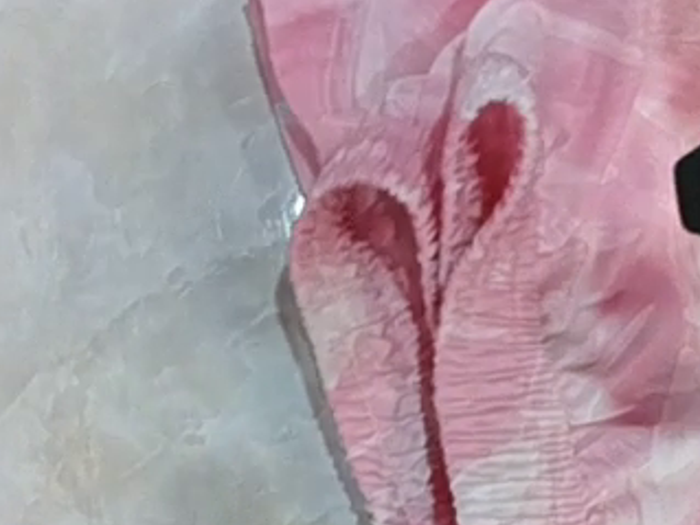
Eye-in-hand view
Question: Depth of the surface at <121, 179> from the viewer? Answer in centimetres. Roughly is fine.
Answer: 25cm

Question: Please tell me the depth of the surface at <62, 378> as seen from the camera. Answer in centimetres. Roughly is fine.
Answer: 24cm

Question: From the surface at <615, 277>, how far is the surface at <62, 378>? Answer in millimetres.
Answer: 187mm

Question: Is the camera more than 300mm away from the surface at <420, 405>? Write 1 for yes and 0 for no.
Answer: 0

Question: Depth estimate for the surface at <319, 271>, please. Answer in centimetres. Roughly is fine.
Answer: 21cm

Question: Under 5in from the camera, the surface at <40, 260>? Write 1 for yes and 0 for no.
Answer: 0

